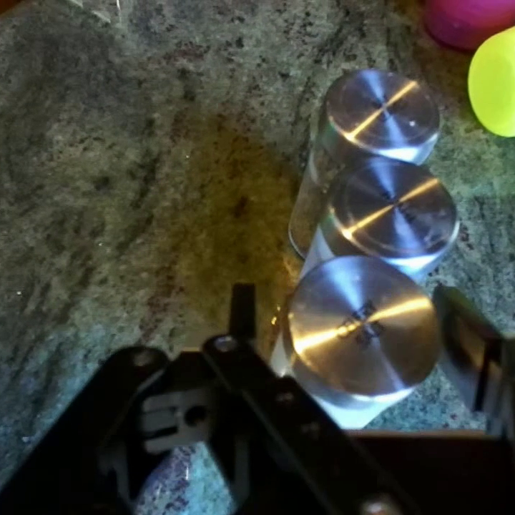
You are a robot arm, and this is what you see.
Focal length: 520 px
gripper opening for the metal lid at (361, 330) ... 4.3 cm
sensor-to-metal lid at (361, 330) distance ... 14.4 cm
